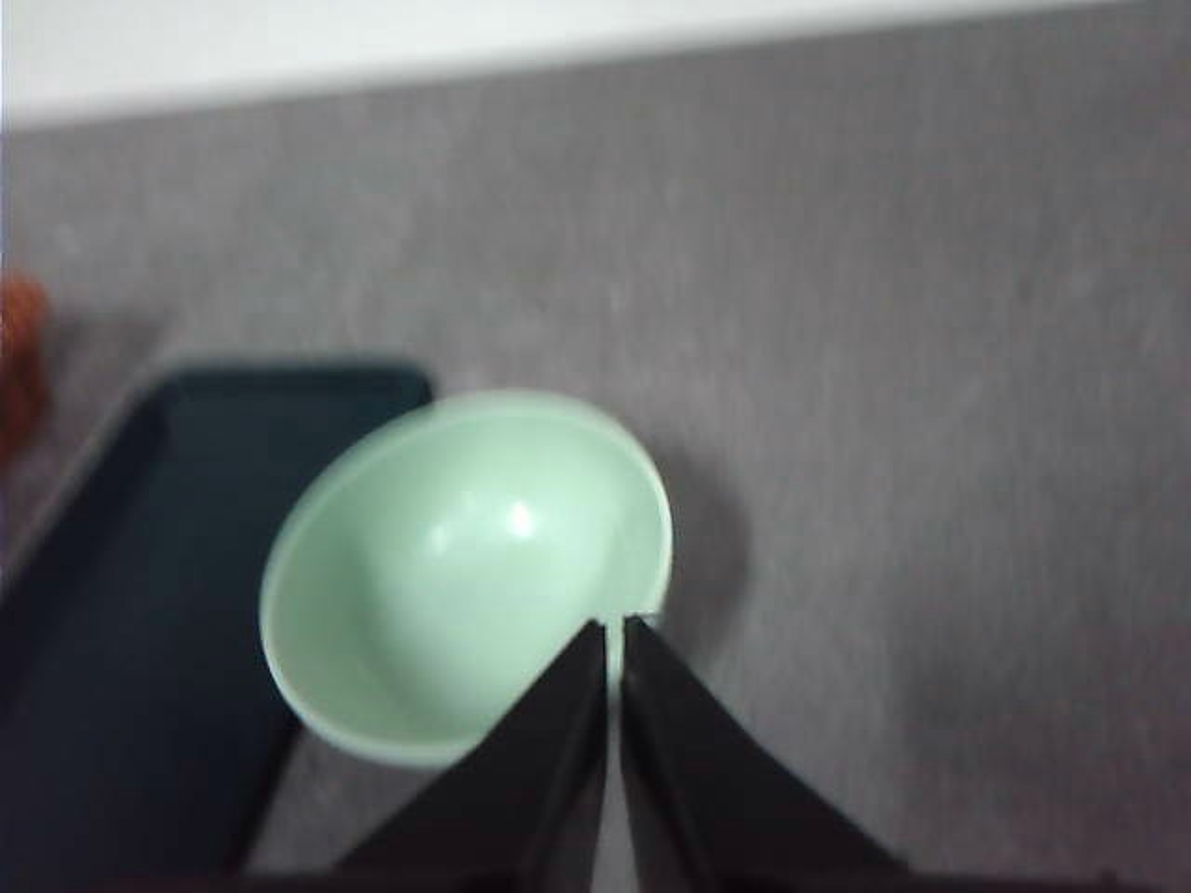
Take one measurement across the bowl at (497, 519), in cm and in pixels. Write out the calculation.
Actual size ≈ 13.4 cm
Opposite edges: (270, 666), (657, 475)
Apparent size = √((657 − 270)² + (666 − 475)²) = 432 px
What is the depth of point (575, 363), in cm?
40.0
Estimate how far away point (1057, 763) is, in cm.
25.2
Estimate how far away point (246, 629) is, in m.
0.334
